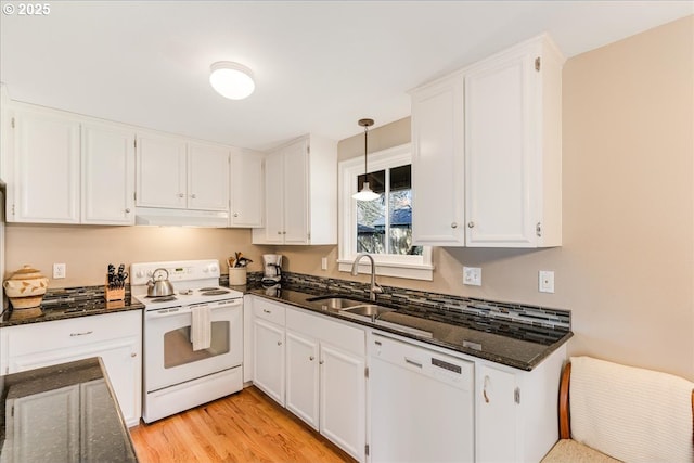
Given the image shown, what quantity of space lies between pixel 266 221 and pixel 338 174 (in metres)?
0.94

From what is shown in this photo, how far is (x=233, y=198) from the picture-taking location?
3248 mm

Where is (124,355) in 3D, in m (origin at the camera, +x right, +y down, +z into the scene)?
(-1.59, 0.88, 2.36)

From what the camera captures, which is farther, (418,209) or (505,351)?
(418,209)

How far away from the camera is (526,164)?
5.17 ft

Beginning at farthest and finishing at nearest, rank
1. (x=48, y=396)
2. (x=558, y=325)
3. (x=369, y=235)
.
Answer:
(x=369, y=235) > (x=558, y=325) > (x=48, y=396)

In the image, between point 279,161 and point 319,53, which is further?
point 279,161

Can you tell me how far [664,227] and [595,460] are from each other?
106 centimetres

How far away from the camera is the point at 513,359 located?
135 centimetres

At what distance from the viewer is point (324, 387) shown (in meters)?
2.22

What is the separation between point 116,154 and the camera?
8.51ft

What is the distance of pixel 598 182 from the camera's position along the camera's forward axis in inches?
64.8

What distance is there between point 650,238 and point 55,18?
9.01 feet

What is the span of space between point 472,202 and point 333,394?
149 centimetres

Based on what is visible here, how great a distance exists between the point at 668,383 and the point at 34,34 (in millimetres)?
3115

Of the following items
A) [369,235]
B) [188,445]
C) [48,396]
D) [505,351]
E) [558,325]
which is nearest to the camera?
[48,396]

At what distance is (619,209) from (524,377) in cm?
94

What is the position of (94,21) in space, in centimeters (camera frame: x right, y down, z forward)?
(-106, -89, 139)

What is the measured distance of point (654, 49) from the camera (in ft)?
4.91

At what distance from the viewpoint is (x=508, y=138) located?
5.37ft

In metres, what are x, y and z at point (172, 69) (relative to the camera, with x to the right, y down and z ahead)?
(-0.94, -0.87, 1.78)

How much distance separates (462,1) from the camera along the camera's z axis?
129cm
